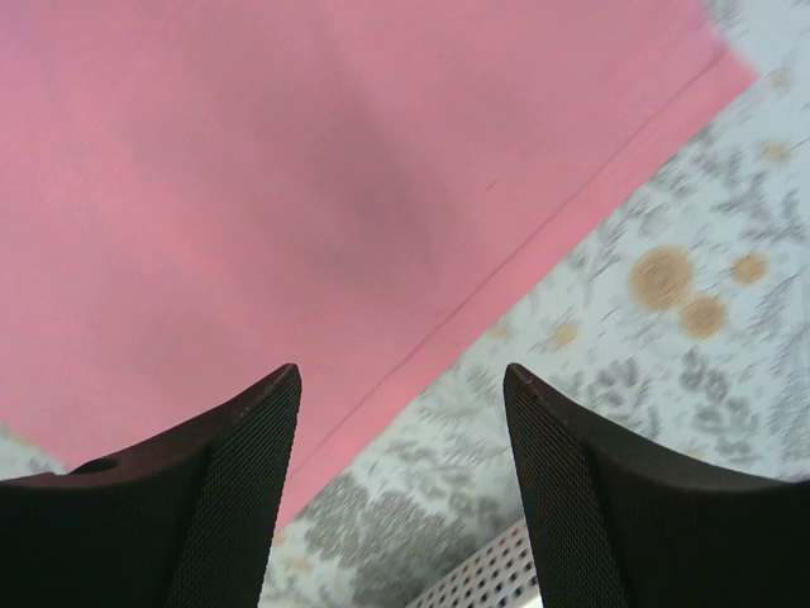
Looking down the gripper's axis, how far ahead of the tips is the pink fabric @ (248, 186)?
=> 14.4 cm
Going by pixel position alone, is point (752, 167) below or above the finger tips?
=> above
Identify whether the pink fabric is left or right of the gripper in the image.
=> left
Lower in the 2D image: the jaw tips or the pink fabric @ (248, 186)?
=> the jaw tips
